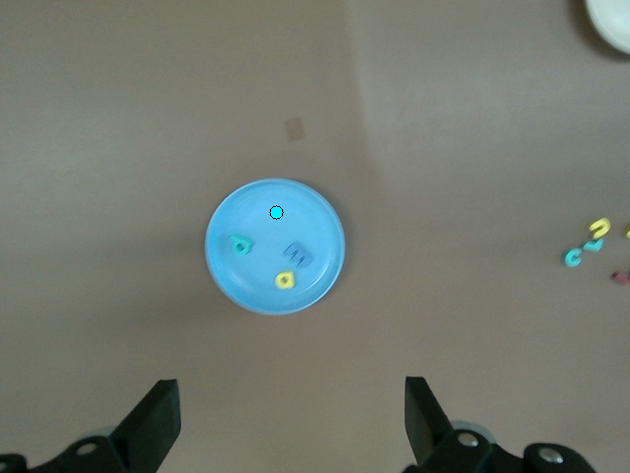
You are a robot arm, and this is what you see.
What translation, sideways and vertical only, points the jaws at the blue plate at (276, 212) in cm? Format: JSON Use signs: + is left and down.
{"left_cm": 5.0, "down_cm": -6.9}

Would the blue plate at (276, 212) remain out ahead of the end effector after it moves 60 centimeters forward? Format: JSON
{"value": false}

